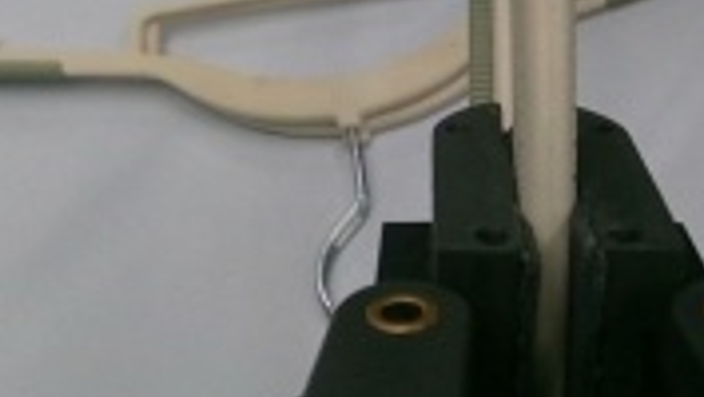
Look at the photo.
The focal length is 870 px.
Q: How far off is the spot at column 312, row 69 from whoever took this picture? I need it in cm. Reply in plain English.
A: The distance between the lens and the spot at column 312, row 69 is 32.2 cm.
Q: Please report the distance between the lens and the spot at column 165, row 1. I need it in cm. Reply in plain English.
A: Seen from the camera, the spot at column 165, row 1 lies at a depth of 34.7 cm.
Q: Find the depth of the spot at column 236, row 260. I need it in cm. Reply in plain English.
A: The distance between the lens and the spot at column 236, row 260 is 28.3 cm.
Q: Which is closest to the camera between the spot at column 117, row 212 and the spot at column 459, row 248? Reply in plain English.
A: Of the spot at column 117, row 212 and the spot at column 459, row 248, the shallower in depth is the spot at column 459, row 248.
